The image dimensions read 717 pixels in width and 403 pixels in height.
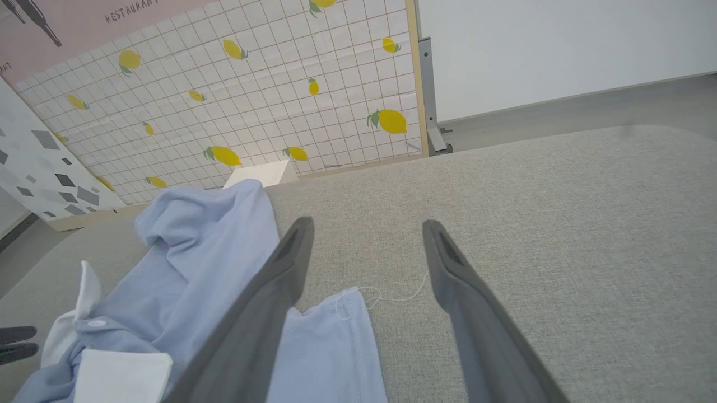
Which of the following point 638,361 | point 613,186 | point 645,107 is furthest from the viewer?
point 645,107

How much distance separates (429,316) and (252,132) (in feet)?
2.591

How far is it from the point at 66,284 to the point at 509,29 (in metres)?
1.087

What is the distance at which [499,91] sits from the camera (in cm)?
87.3

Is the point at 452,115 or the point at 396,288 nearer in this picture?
the point at 396,288

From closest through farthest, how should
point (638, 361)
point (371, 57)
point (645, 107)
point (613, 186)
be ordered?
1. point (638, 361)
2. point (613, 186)
3. point (371, 57)
4. point (645, 107)

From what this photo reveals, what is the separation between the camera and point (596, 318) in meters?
0.182

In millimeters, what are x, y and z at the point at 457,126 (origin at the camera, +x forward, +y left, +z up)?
(957, -345, 261)

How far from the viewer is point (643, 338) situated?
167 millimetres

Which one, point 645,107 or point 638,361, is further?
point 645,107

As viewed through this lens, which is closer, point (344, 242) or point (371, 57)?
point (344, 242)

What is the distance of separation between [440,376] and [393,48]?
68.7 cm

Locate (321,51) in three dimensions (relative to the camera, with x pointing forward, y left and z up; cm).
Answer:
(67.6, 9.1, 37.2)

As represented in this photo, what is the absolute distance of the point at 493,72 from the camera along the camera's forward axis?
2.750 ft

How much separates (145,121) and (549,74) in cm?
124.8

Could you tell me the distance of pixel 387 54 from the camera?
672 millimetres

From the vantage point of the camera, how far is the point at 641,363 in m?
0.158

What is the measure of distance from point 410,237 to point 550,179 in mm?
165

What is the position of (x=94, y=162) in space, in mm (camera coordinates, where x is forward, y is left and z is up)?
(944, 938, 141)

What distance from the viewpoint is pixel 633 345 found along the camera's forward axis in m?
0.165

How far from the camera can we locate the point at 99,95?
0.776m

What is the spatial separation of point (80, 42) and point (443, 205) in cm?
100.2

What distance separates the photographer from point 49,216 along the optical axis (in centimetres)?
114.9
